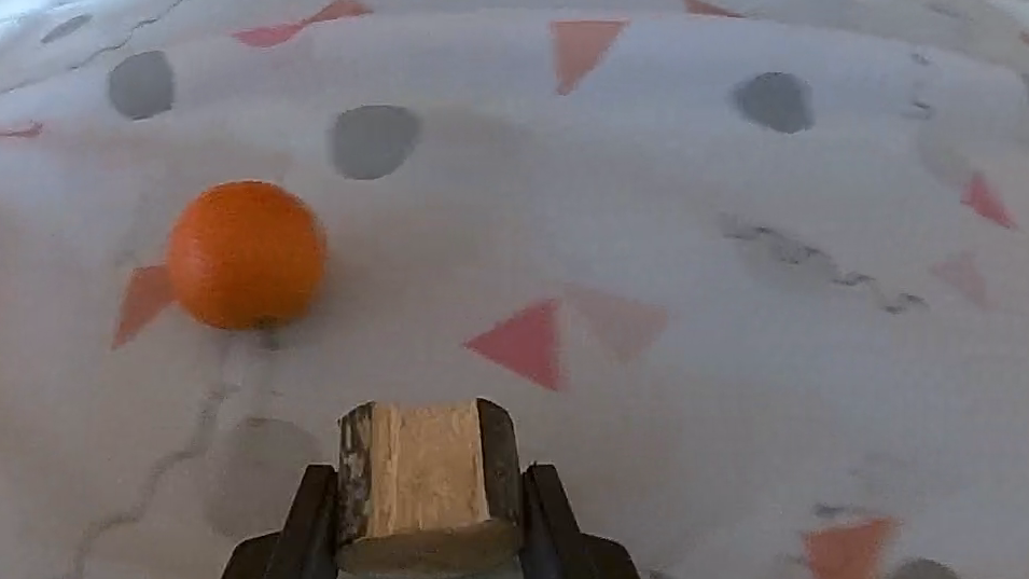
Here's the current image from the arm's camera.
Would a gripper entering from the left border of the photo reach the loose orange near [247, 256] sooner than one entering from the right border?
yes
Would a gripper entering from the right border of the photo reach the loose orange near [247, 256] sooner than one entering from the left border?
no
